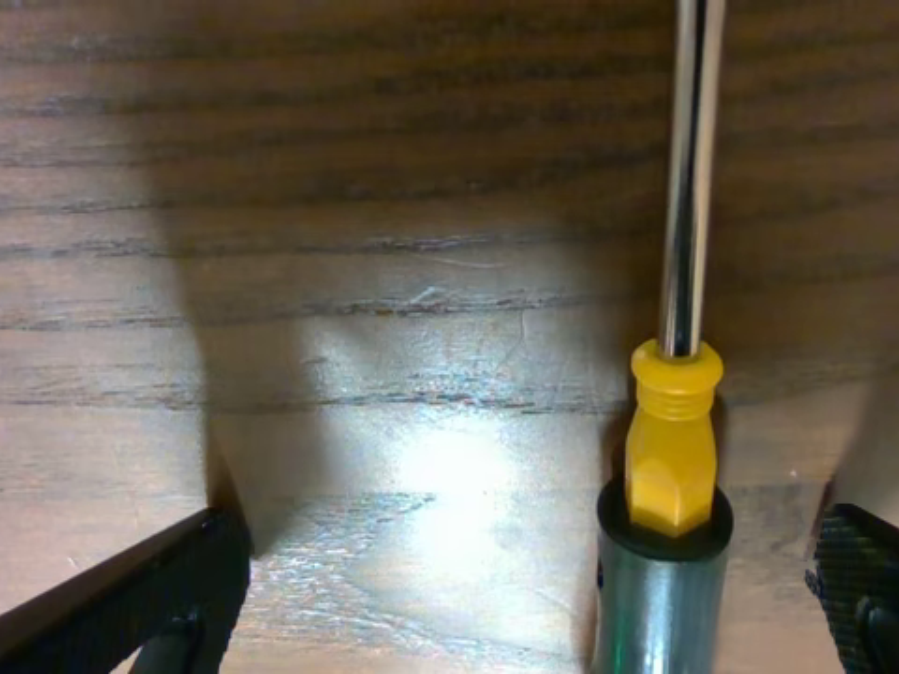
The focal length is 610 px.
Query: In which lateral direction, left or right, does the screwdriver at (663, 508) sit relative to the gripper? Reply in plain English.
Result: Right, I think.
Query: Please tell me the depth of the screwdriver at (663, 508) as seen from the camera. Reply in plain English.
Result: It's 7.7 centimetres away.
